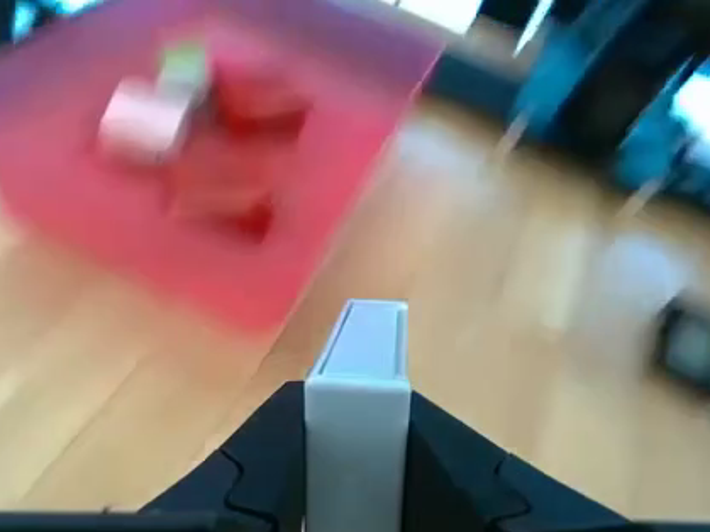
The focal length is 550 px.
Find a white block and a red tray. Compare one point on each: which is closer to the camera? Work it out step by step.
White block: at (356, 383), depth ≈ 8.5 cm
Red tray: at (24, 100), depth ≈ 29.1 cm
Comparison: 8.5 < 29.1
Answer: white block
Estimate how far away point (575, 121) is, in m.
0.418
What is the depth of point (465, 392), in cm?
28.1
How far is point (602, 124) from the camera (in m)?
0.411
